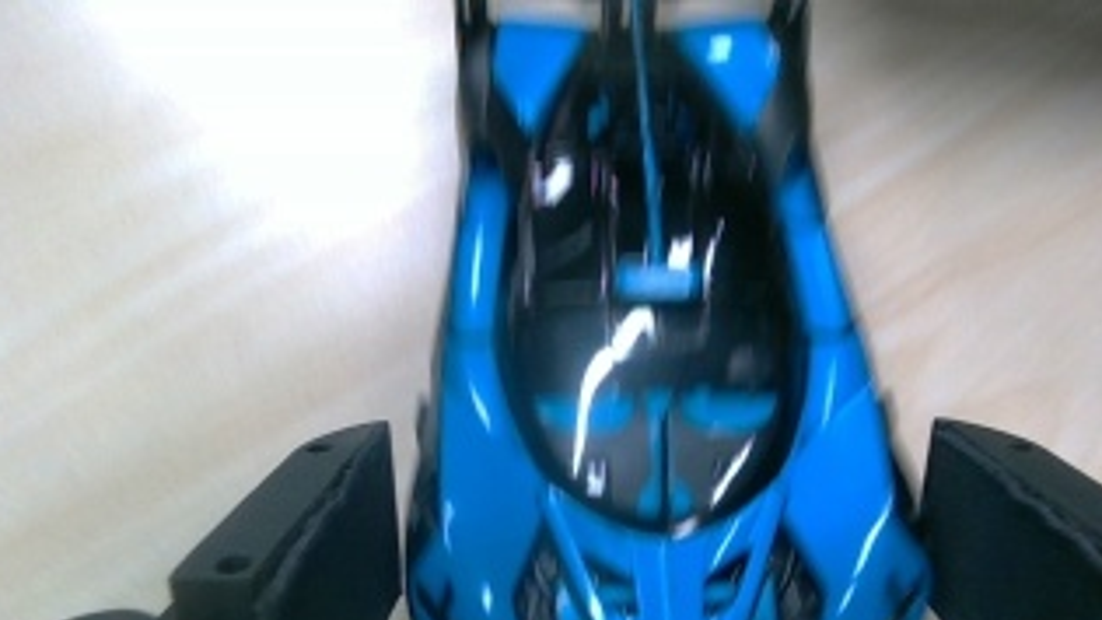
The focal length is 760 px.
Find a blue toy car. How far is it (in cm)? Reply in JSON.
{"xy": [669, 586], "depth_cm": 9.6}
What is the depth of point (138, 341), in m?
0.142
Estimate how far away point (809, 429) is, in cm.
10.6
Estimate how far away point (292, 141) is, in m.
0.171
